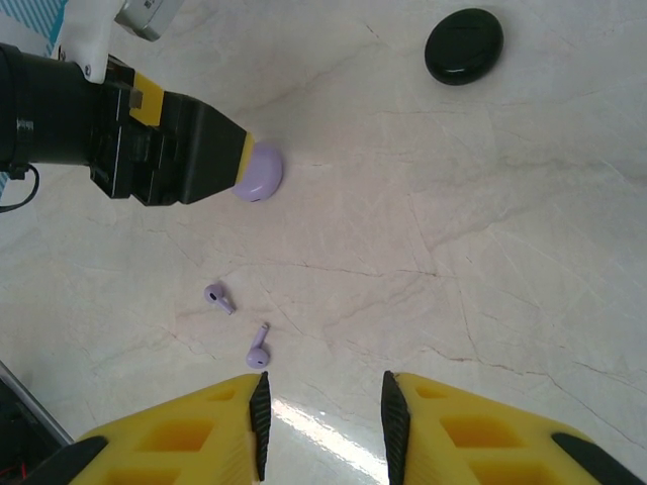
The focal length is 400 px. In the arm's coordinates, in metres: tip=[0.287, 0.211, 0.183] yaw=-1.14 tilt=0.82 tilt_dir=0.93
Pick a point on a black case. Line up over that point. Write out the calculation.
Black case: pixel (463, 46)
Where the gripper would land: (452, 359)
Error right in the picture: about 0.028 m
Error up in the picture: about 0.195 m
Picture right, in the arm's axes = (cos(yaw), sin(yaw)) = (cos(-1.14), sin(-1.14)) = (0.418, -0.909)
Picture up, in the arm's axes = (-sin(yaw), cos(yaw)) = (0.909, 0.418)
Move = error right * picture right + error up * picture up = 0.028 * (0.418, -0.909) + 0.195 * (0.909, 0.418) = (0.189, 0.056) m
Target = tip + move = (0.287, 0.211) + (0.189, 0.056) = (0.476, 0.267) m
Length of the move = sqrt(0.189^2 + 0.056^2) = 0.197 m
Already lined up (within 0.02 m)? 0.197 >= 0.02, so no
